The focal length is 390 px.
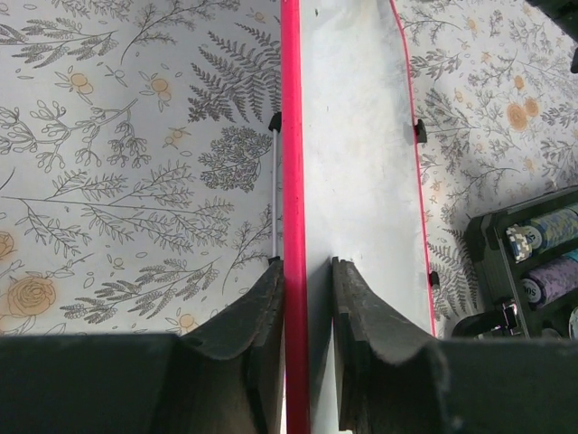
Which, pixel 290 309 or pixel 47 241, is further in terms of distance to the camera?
pixel 47 241

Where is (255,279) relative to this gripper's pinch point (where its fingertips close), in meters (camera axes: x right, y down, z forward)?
(-0.038, 0.033, 0.185)

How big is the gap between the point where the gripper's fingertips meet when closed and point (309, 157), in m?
0.043

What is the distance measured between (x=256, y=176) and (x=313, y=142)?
0.207 meters

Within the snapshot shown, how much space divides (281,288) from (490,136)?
465 millimetres

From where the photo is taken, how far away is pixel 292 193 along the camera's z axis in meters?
0.128

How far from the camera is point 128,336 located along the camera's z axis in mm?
36

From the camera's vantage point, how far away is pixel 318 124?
15.4cm

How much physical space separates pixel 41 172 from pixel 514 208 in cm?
43.6

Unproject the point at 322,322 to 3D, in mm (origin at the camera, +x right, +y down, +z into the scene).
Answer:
(12, 36, 132)

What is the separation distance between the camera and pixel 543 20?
56.9 centimetres

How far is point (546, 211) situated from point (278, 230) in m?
0.314

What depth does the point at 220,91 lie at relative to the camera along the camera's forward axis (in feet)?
1.150

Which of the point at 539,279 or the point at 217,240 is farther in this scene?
the point at 539,279

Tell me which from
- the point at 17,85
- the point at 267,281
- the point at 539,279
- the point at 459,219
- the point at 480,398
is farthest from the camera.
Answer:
the point at 459,219

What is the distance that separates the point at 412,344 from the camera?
0.229 feet

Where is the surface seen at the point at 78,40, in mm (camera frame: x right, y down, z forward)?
(-163, -137, 314)

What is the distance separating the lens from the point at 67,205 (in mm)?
292

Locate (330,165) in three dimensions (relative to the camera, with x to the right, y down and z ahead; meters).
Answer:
(0.018, -0.021, 0.162)

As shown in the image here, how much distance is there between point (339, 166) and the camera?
0.172 metres

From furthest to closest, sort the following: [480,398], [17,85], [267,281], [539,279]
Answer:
[539,279] → [17,85] → [267,281] → [480,398]

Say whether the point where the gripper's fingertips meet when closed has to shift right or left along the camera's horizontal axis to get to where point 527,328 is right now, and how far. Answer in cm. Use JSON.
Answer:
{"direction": "right", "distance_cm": 23.5}

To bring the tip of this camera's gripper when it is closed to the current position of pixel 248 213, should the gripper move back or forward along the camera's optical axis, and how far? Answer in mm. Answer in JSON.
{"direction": "forward", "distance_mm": 193}

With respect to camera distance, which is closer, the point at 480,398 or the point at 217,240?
the point at 480,398

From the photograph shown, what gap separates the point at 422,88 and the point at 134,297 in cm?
37.5

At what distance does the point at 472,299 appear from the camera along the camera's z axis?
42.2 centimetres

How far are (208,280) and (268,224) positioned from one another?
0.071 m
